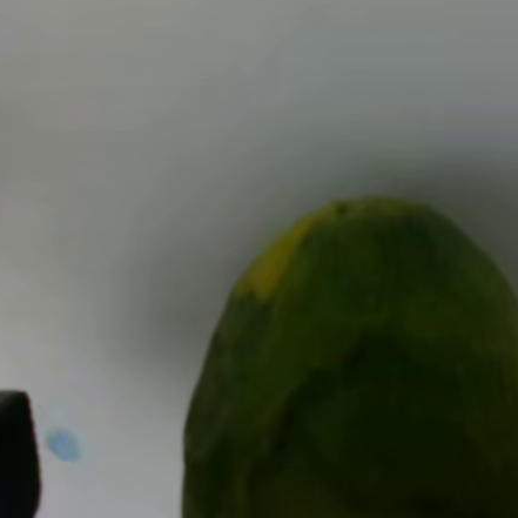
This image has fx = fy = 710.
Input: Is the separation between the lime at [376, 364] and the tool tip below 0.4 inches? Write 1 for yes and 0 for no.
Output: 0
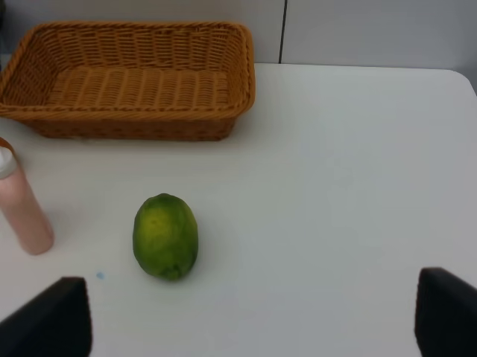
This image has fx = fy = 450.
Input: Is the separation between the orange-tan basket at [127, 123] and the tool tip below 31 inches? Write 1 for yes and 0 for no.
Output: 1
